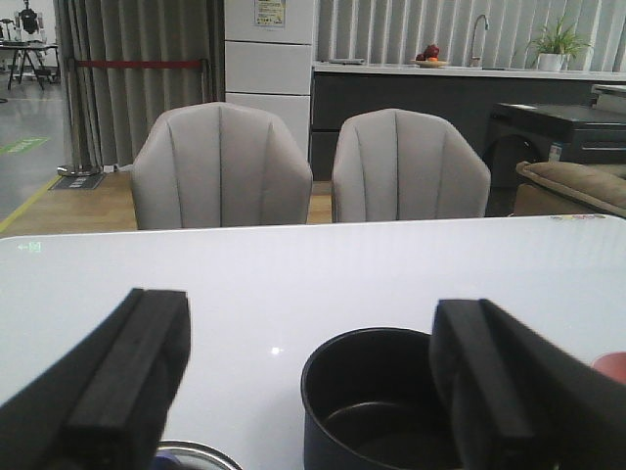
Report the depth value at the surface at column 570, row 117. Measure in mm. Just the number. 1963
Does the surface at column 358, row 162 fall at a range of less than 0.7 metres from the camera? no
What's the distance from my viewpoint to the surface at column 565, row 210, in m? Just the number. 1.673
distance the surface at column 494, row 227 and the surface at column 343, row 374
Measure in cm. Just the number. 65.2
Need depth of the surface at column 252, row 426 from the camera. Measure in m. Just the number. 0.458
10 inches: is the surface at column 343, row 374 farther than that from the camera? yes
